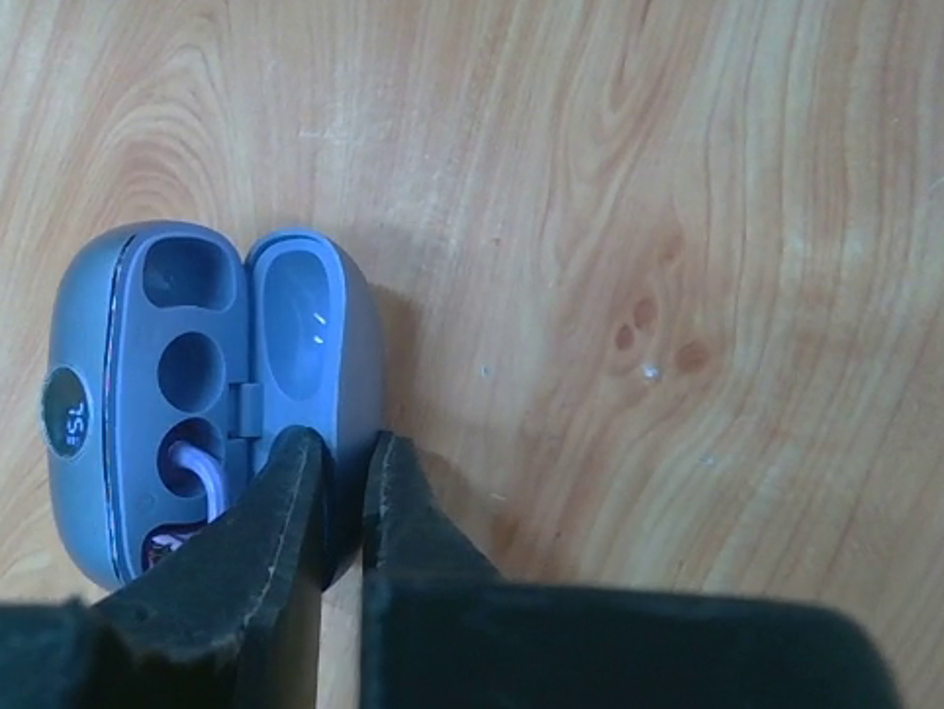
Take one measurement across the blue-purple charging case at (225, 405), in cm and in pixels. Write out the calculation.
True size ~ 5.5 cm
Edges: (44, 405), (382, 405)
Apparent size = 382 - 44 = 338 px
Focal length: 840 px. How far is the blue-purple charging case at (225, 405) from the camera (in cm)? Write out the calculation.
Depth = focal length * true size / apparent size = 840 * 5.5 / 338 = 13.7 cm
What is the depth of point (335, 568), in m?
0.087
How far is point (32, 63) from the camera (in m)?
0.191
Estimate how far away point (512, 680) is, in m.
0.032
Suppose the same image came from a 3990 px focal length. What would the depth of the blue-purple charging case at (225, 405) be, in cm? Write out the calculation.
Depth = focal length * true size / apparent size = 3990 * 5.5 / 338 = 64.9 cm
